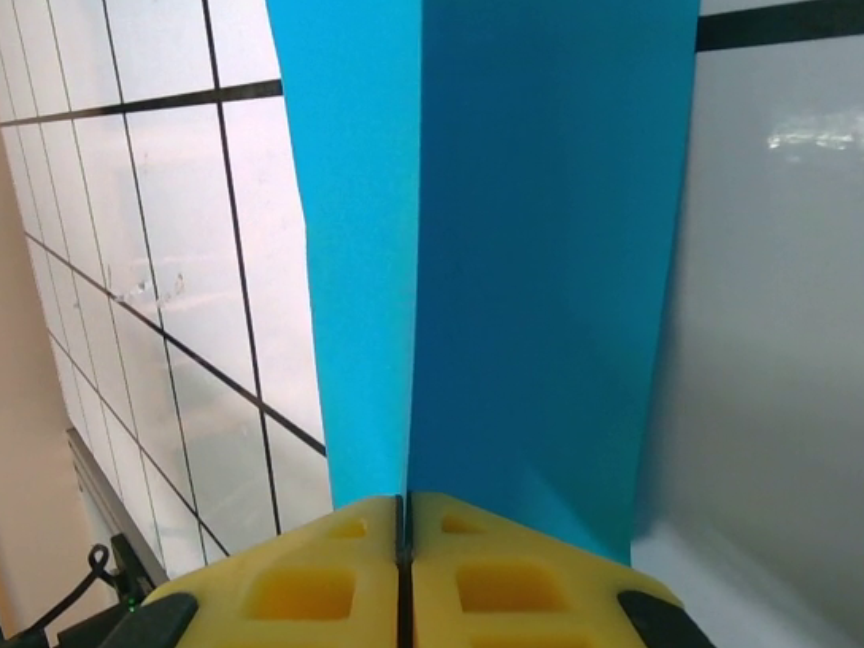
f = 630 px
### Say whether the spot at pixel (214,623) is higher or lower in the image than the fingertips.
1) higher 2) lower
2

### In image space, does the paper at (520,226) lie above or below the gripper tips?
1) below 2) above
2

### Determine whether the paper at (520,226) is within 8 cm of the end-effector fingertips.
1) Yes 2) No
1

